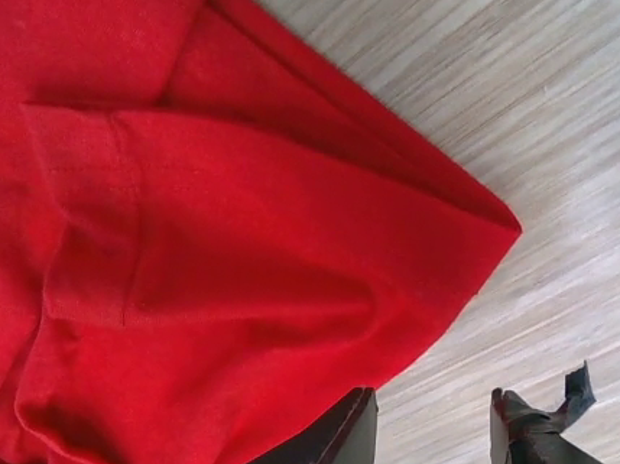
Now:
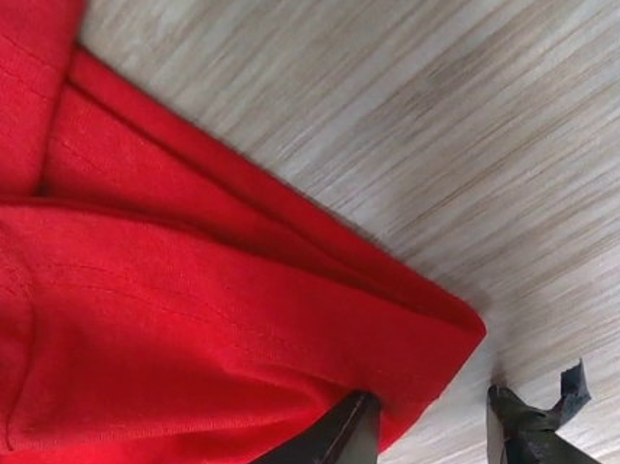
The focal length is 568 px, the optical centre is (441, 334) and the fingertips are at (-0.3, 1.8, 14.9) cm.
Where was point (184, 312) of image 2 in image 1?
[268, 210]
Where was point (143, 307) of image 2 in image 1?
[234, 205]
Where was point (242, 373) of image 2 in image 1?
[317, 264]
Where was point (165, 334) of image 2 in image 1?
[250, 230]
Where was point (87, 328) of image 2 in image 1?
[184, 224]
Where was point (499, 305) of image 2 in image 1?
[541, 204]
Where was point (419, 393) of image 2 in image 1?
[461, 290]
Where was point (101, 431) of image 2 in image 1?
[194, 310]
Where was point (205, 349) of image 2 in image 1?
[285, 241]
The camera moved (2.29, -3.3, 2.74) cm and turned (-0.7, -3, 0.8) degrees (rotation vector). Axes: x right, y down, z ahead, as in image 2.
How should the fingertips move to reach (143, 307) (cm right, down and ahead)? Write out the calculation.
In image 1: (234, 205)
Lens distortion: small
Without the rotation = (234, 205) rotated by (0.7, 3, -0.8) degrees = (265, 203)
Parallax in x = 265 - 143 = 122 px
Pixels from centre = 265 - 441 = -176 px
Depth = (focal length · move right - pixels from centre · move ahead) / parallax = (568 · 2.29 - (-176) · 2.74) / 122 = (1300.72 - (-482.24)) / 122 = 1782.96 / 122 = 14.6 cm
Right of the camera = (x - centre x) · depth / focal length = (143 - 441) · 14.6 / 568 = -7.7 cm
Down from the camera = (y - centre y) · depth / focal length = (307 - 334) · 14.6 / 568 = -0.7 cm
Offset = (right, down, depth) - fingertips = (-7.7, -0.7, 14.6) - (-0.3, 1.8, 14.9) = (-7.4, -2.5, -0.3) cm
Between the fingers? no
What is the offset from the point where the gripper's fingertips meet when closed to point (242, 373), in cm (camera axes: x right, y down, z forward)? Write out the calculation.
In image 1: (317, 264)
Lens distortion: small
Without the rotation = (317, 264) rotated by (0.7, 3, -0.8) degrees = (347, 259)
Parallax in y = 259 - 373 = -114 px
Pixels from centre = 259 - 334 = -75 px
Depth = (focal length · move down - pixels from centre · move ahead) / parallax = (568 · (-3.3) - (-75) · 2.74) / (-114) = (-1874.4 - (-205.5)) / (-114) = -1668.9 / (-114) = 14.6 cm
Right of the camera = (x - centre x) · depth / focal length = (242 - 441) · 14.6 / 568 = -5.1 cm
Down from the camera = (y - centre y) · depth / focal length = (373 - 334) · 14.6 / 568 = 1.0 cm
Offset = (right, down, depth) - fingertips = (-5.1, 1.0, 14.6) - (-0.3, 1.8, 14.9) = (-4.8, -0.8, -0.3) cm
Between the fingers? maybe
